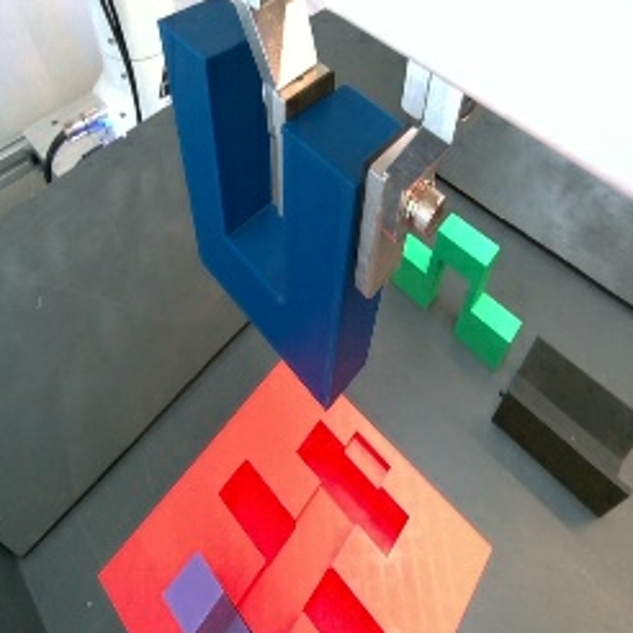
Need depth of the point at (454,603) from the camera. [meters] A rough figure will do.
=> 0.32
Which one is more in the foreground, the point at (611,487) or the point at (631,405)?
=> point at (611,487)
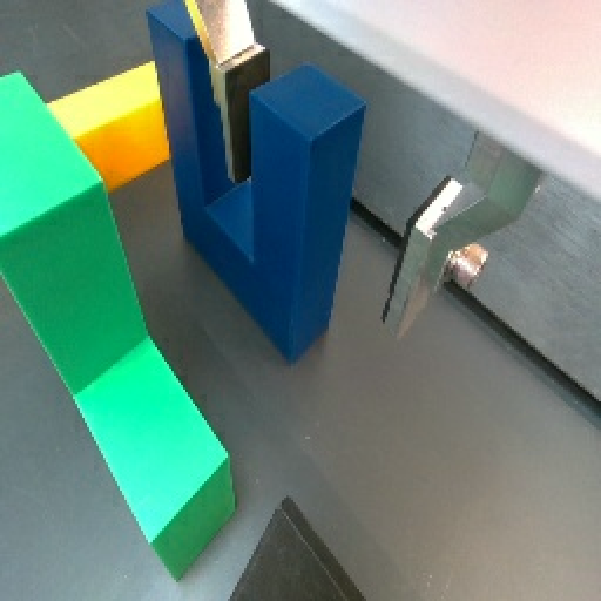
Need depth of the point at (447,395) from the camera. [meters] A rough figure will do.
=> 0.19
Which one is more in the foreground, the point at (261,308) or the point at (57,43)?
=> point at (261,308)
